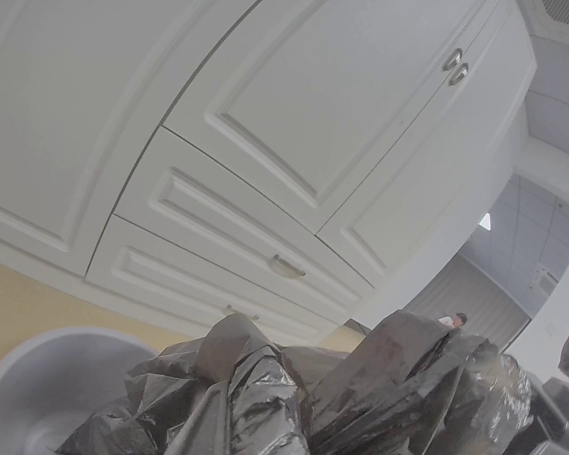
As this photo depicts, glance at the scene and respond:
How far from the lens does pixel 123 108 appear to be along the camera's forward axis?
0.955ft

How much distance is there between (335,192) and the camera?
524mm

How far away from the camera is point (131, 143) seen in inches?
12.57

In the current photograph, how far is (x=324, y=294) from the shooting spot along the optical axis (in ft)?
2.205

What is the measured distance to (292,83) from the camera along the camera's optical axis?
38.5 cm

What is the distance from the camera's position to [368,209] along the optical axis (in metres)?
0.587

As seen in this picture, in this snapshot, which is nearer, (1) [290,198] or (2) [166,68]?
(2) [166,68]

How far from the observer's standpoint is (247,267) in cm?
52.2

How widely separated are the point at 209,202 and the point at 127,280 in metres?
0.260

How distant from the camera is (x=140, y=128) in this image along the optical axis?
31.7 cm

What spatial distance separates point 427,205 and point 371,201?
24.1 centimetres

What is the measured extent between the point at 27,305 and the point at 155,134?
0.450m

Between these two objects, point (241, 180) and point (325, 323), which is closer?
point (241, 180)

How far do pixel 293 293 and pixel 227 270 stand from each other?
0.213 metres

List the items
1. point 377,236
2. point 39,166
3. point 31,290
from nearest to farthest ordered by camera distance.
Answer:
point 39,166 < point 31,290 < point 377,236

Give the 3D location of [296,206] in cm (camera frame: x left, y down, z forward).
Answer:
(-2.5, -4.5, 50.0)

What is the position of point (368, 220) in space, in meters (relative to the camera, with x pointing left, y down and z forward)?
(-0.221, -0.023, 0.605)

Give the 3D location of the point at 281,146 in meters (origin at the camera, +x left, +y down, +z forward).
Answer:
(0.002, -0.152, 0.431)

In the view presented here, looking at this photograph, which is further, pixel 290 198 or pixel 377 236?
pixel 377 236

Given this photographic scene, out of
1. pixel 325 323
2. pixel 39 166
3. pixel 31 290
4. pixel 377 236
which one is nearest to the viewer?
pixel 39 166

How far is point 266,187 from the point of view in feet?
1.489

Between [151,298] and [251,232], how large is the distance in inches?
11.43

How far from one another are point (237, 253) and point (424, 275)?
7.047ft
